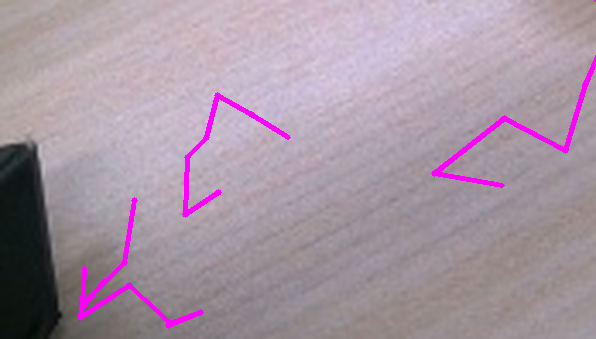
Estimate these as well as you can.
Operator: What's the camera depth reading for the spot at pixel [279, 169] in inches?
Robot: 4.1 inches
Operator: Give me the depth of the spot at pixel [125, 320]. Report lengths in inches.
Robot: 3.9 inches
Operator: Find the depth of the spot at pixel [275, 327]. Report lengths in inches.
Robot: 3.8 inches
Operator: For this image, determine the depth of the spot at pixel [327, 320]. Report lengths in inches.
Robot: 3.8 inches
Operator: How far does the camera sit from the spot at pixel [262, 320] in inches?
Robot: 3.8 inches
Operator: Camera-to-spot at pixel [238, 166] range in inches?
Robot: 4.2 inches
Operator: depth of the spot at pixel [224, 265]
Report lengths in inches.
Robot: 3.9 inches
